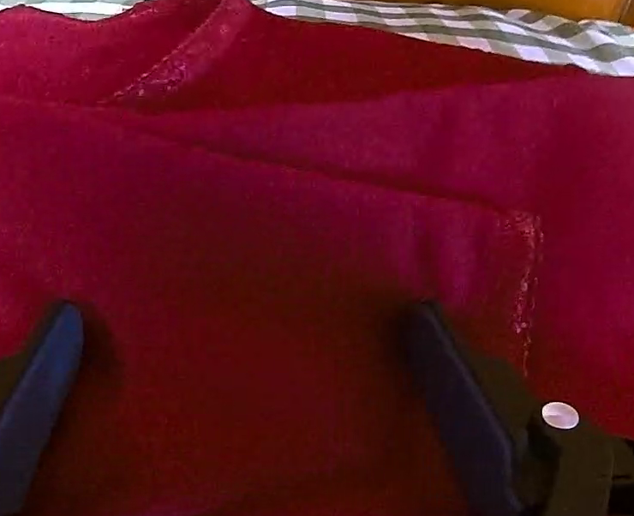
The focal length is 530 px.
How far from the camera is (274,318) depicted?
4.10 inches

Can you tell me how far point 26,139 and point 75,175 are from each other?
1.6cm

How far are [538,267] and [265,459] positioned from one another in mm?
73

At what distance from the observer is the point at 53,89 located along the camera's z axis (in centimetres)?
15.6

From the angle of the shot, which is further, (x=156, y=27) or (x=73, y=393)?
(x=156, y=27)

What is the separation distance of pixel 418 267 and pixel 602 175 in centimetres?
6.2

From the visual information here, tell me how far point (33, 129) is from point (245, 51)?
7.5 centimetres

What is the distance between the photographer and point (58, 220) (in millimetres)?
104

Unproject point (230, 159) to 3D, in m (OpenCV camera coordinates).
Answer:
(-0.019, -0.021, 0.114)

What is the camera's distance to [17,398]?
0.073m

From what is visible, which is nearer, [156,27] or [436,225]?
[436,225]

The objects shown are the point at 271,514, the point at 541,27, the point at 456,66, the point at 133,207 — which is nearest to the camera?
the point at 271,514

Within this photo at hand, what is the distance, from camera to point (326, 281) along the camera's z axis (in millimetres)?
108

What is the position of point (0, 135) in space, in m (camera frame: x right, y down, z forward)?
(-0.072, -0.027, 0.104)

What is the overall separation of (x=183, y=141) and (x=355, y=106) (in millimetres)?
43

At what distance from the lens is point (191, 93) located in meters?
0.141

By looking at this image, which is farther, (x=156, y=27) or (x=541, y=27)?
(x=541, y=27)

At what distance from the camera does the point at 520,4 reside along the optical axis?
302 millimetres

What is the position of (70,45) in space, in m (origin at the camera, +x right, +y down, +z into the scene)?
(-0.090, -0.077, 0.170)

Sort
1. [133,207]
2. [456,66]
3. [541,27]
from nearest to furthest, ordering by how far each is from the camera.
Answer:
[133,207] → [456,66] → [541,27]

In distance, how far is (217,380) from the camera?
0.320 ft

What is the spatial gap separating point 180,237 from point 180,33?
10.1cm

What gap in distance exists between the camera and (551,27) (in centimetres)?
25.4
